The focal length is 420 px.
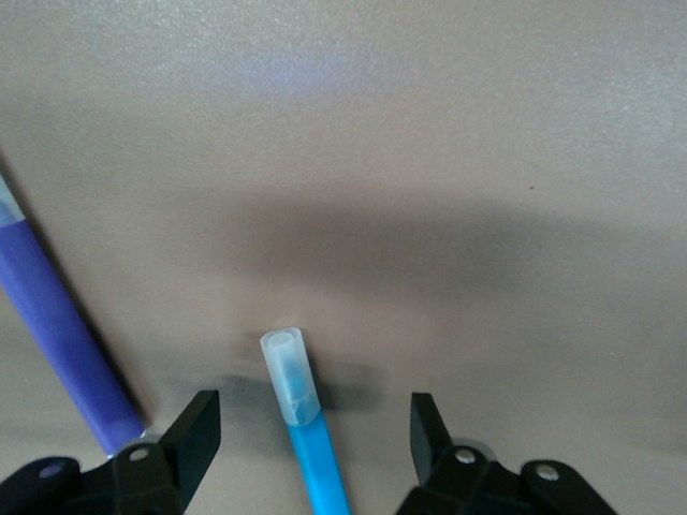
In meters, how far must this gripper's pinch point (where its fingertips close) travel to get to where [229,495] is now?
0.06

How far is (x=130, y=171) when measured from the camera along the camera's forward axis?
0.453ft

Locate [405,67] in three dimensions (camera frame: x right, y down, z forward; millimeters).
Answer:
(19, -61, 131)

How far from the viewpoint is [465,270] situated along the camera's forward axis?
0.504 feet

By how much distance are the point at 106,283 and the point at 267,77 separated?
0.09 m

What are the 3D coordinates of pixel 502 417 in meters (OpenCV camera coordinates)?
(0.067, 0.067, 0.175)

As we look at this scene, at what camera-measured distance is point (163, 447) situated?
11.6 cm

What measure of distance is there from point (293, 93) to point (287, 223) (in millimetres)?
43

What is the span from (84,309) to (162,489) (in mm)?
88

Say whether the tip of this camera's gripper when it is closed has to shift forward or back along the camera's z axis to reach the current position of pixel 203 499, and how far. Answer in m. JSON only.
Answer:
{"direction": "forward", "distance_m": 0.019}

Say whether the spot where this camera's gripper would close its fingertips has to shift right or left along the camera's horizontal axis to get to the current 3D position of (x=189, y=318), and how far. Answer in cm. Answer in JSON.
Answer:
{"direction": "left", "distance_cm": 4.8}

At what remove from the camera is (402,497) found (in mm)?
187

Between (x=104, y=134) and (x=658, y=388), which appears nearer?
(x=104, y=134)

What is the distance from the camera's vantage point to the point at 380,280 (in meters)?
0.15

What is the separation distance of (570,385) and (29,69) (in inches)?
8.89

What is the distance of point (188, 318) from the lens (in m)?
0.15

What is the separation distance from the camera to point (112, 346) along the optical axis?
0.518ft

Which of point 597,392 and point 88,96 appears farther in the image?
point 597,392

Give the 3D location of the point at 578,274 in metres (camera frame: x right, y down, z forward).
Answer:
(0.088, 0.006, 0.156)

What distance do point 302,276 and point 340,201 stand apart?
31mm

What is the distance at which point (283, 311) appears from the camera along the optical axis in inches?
6.15

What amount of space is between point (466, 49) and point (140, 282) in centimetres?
13.7

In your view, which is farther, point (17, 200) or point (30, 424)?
point (30, 424)

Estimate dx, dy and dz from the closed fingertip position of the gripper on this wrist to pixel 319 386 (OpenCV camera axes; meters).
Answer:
(0.000, -0.008, 0.003)

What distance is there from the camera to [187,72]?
5.10 inches
